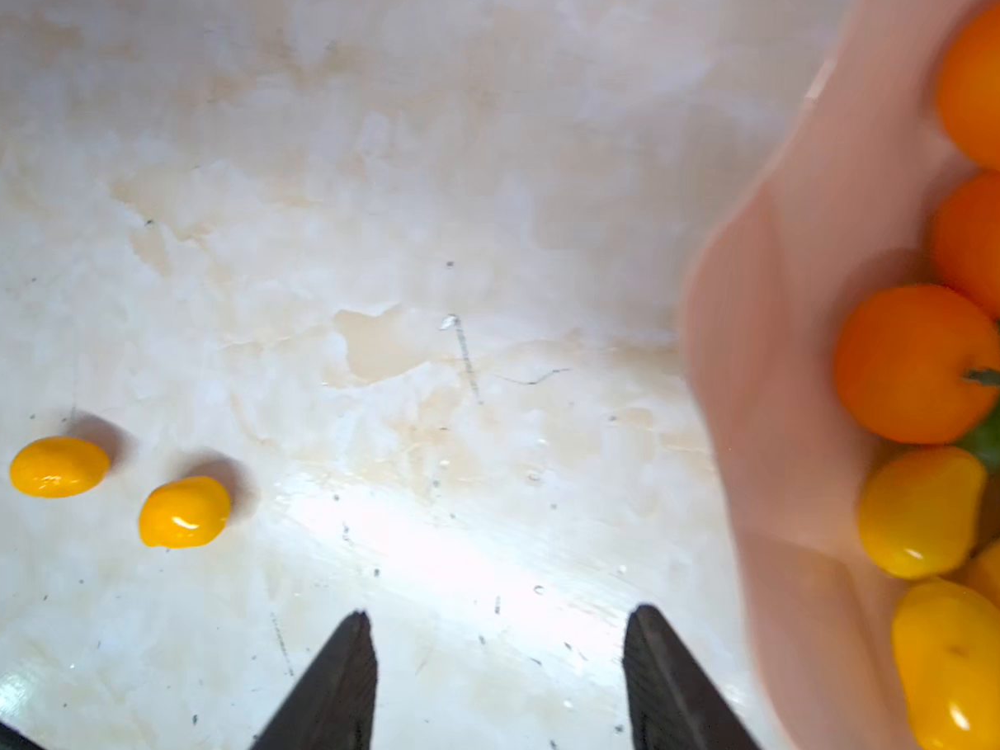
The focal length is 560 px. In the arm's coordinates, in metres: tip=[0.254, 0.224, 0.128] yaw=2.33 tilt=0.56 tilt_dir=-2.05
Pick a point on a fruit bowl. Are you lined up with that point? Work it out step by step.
Fruit bowl: pixel (760, 370)
Going straight down, the gripper lands at: (568, 496)
Gap right in the image ≈ 0.060 m
Gap up in the image ≈ 0.045 m
Image right, in the arm's axes = (cos(yaw), sin(yaw)) = (cos(2.33), sin(2.33)) = (-0.688, 0.725)
Image up, in the arm's axes = (-sin(yaw), cos(yaw)) = (-0.725, -0.688)
Move = gap right × image right + gap up × image up = 0.060 × (-0.688, 0.725) + 0.045 × (-0.725, -0.688) = (-0.074, 0.013) m
Goal = tip + move = (0.254, 0.224) + (-0.074, 0.013) = (0.180, 0.237) m
Length of the move = √((-0.074)² + 0.013²) = 0.075 m
Lined up (within 0.02 m)? 0.075 ≥ 0.02, so no
